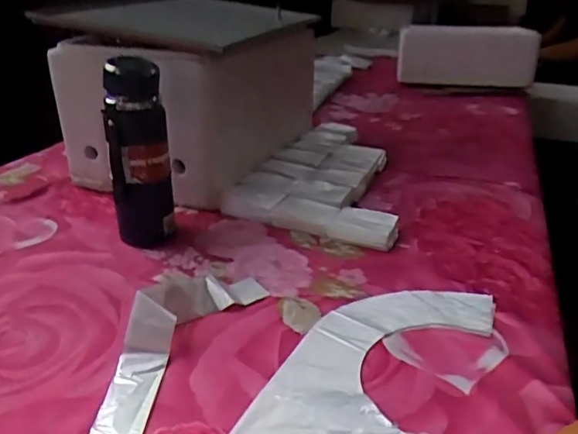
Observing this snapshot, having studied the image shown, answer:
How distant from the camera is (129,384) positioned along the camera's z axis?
0.506 metres

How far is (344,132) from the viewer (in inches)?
40.88

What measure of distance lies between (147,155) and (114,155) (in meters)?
0.044

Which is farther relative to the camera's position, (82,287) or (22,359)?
(82,287)

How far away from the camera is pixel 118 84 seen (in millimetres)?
642

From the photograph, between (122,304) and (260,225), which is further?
(260,225)

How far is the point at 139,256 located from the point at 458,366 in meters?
0.406

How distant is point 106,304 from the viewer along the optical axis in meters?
0.611

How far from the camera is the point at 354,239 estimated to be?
28.89 inches

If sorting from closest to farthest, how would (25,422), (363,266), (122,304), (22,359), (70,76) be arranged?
(25,422), (22,359), (122,304), (363,266), (70,76)

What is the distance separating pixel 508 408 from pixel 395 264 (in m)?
0.242

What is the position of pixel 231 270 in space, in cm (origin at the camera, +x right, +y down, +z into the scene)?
(-7.2, 6.6, 68.1)

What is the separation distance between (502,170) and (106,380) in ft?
2.635

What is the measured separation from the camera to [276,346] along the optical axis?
0.563 m

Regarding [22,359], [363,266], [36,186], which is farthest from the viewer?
[36,186]

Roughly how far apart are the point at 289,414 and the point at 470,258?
36.0 cm

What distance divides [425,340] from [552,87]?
1012 millimetres

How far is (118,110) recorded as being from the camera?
0.658 meters

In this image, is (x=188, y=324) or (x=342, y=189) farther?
(x=342, y=189)

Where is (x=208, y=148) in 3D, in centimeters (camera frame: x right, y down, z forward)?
(-12.0, -10.2, 81.0)

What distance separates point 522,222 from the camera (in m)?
0.810

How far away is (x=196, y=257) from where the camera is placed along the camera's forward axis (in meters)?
0.706

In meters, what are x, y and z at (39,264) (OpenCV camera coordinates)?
(-0.303, 0.058, 0.664)
